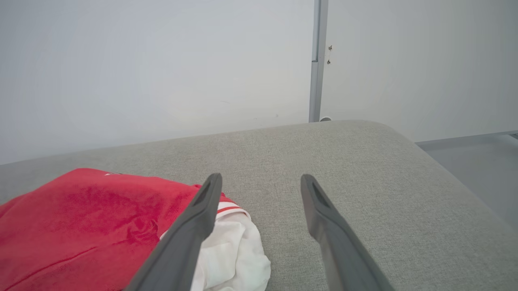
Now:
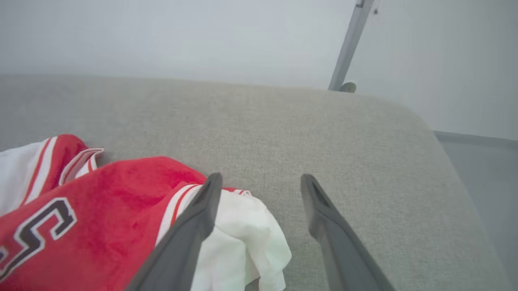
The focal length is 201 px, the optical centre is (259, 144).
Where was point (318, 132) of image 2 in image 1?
[309, 148]
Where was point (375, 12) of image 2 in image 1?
[328, 62]
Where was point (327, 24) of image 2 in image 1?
[295, 77]
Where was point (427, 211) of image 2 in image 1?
[414, 185]
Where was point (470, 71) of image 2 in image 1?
[418, 89]
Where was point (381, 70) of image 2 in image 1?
[348, 103]
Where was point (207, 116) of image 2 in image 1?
[217, 154]
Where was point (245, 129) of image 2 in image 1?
[250, 157]
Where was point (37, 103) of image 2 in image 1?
[66, 172]
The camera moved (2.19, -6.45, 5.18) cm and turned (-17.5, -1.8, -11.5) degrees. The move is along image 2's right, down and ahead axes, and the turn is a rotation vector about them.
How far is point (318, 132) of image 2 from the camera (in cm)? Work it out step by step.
Match in image 1: (309, 148)
Lens distortion: small
Corrected for the turn = (309, 148) rotated by (17.5, 1.8, 11.5) degrees = (322, 96)
Parallax in y = 96 − 132 = -36 px
Pixels from centre = 96 − 144 = -48 px
Depth = (focal length × move down − pixels from centre × move ahead) ÷ parallax = (201 × (-6.45) − (-48) × 5.18) ÷ (-36) = (-1296.45 − (-248.64)) ÷ (-36) = -1047.81 ÷ (-36) = 29.1 cm
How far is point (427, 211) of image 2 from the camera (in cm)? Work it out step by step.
Match in image 1: (414, 185)
Lens distortion: small
Corrected for the turn = (414, 185) rotated by (17.5, 1.8, 11.5) degrees = (413, 154)
Parallax in y = 154 − 211 = -57 px
Pixels from centre = 154 − 144 = 10 px
Depth = (focal length × move down − pixels from centre × move ahead) ÷ parallax = (201 × (-6.45) − 10 × 5.18) ÷ (-57) = (-1296.45 − 51.8) ÷ (-57) = -1348.25 ÷ (-57) = 23.7 cm
